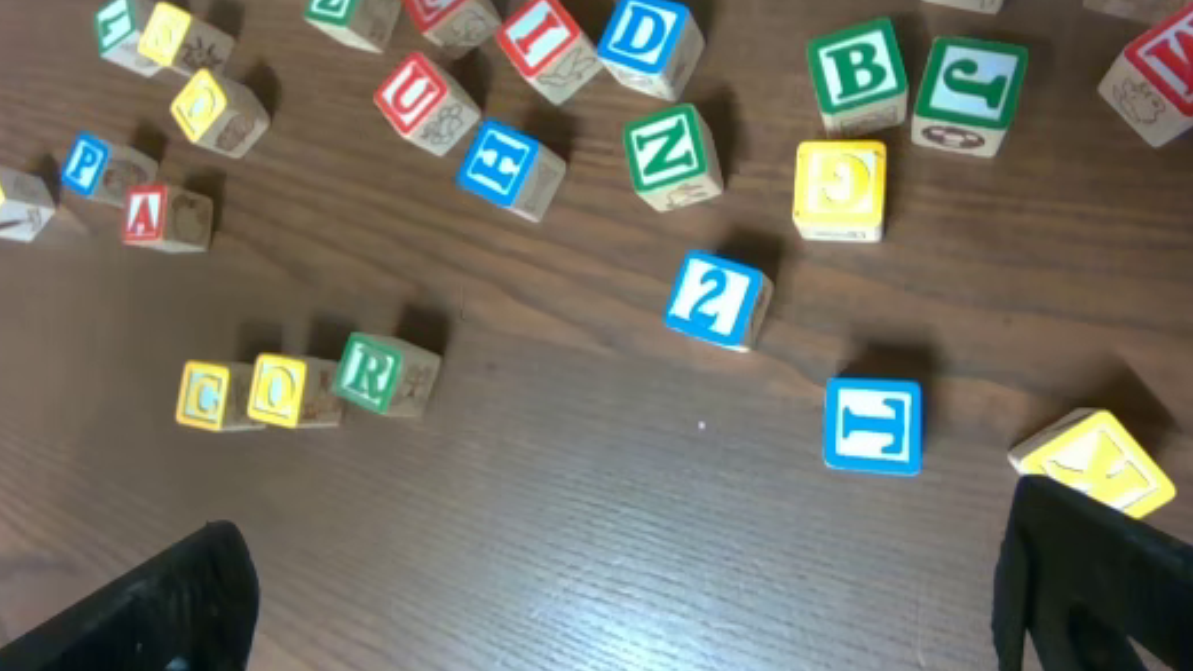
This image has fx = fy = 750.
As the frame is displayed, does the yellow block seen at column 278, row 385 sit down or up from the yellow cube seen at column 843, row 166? down
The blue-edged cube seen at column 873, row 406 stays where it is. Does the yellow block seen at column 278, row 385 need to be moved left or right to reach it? right
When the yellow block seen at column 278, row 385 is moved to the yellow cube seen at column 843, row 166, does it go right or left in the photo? right
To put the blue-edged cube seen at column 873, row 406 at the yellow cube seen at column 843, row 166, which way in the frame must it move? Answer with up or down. up
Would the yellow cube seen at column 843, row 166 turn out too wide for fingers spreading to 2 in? no
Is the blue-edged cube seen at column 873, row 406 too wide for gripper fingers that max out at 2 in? no
